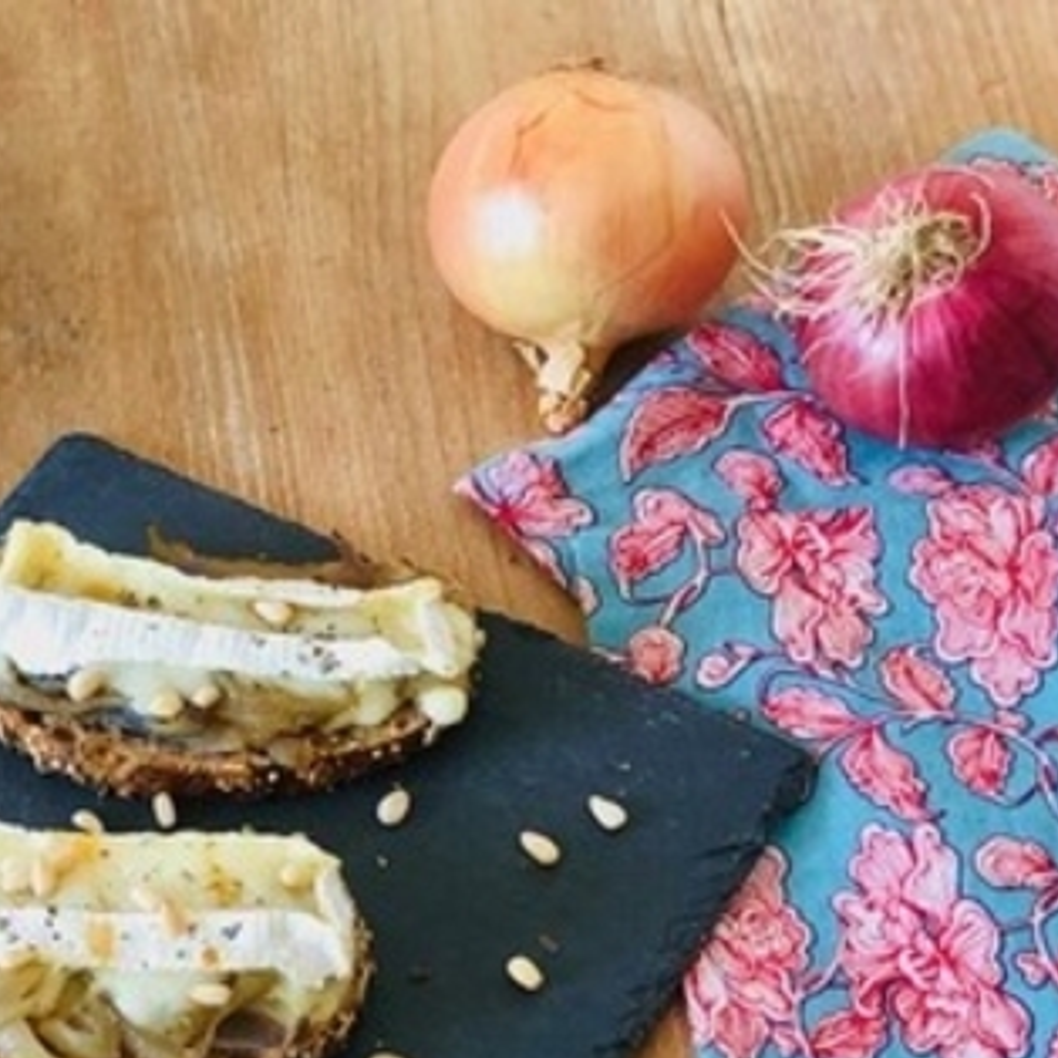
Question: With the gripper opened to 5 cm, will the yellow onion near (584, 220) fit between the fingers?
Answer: Nope.

